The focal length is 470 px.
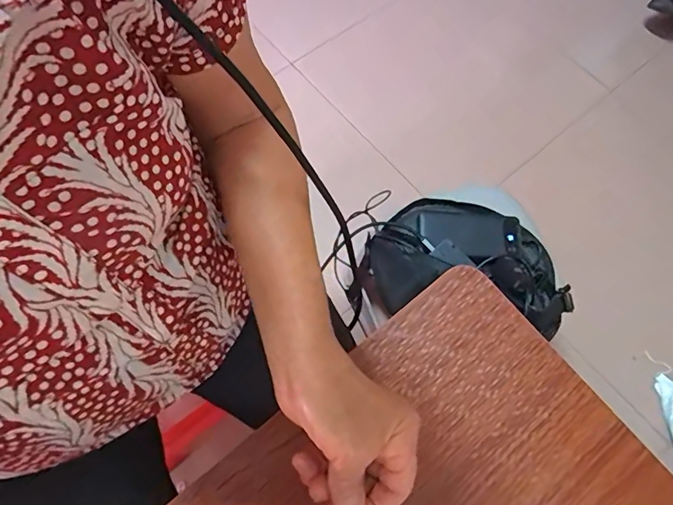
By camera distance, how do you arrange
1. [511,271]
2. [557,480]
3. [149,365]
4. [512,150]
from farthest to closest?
[512,150] > [511,271] > [557,480] > [149,365]

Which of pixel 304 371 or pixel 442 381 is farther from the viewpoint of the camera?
pixel 442 381

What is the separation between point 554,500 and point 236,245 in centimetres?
34.8

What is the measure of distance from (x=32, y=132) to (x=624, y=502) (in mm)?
504

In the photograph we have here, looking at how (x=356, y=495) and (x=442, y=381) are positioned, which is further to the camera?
(x=442, y=381)

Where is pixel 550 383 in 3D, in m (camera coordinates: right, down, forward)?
(0.203, 0.123, 0.443)

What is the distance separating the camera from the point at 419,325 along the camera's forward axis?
1.483ft

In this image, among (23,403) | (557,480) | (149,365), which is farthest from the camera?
(557,480)

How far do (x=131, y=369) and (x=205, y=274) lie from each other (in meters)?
0.079

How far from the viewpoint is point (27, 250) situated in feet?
0.707

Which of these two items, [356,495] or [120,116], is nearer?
[120,116]

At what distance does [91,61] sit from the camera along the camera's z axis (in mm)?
191

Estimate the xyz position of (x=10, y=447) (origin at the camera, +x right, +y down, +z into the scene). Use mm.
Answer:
(-201, 119, 299)

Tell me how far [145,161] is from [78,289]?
7.6 centimetres

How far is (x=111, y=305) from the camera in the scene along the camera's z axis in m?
0.279

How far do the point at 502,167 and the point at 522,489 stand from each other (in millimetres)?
1993

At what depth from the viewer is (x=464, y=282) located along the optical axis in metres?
0.470

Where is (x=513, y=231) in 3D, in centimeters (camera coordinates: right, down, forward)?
(27.3, -3.3, 71.1)

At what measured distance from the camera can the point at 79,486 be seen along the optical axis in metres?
0.414

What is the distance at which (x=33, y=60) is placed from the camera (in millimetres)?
179

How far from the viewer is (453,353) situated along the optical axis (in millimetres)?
446

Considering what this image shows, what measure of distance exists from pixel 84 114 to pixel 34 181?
0.035 metres

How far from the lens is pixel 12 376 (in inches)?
10.06
